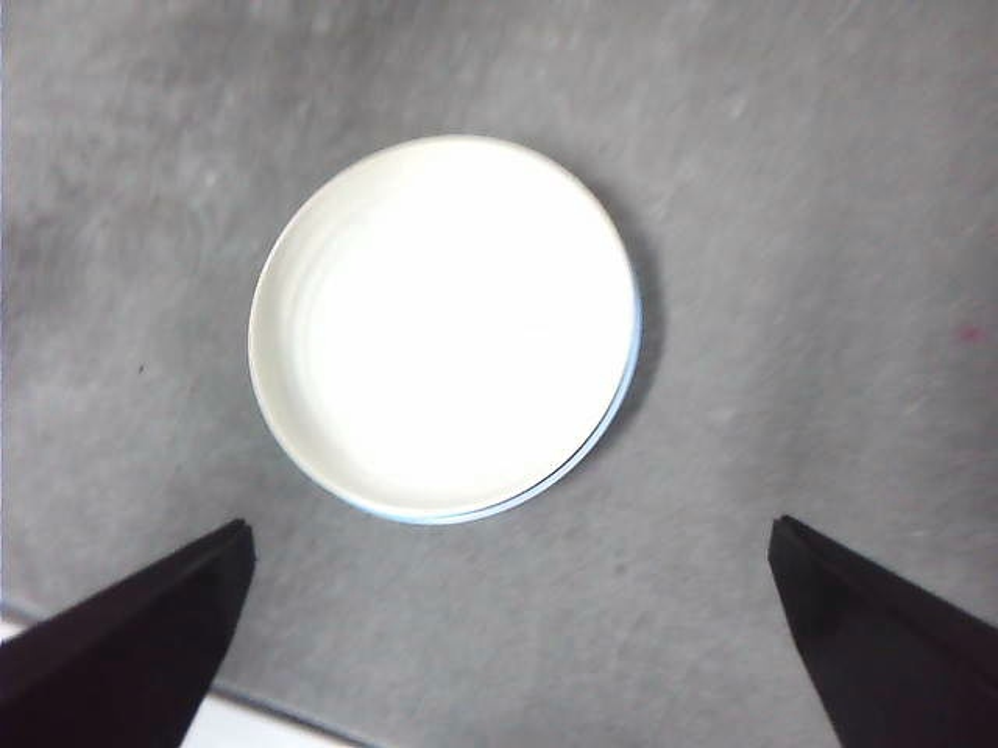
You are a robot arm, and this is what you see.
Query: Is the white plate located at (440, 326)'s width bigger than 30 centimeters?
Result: no
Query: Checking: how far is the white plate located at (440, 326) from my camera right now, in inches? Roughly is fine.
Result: 15 inches
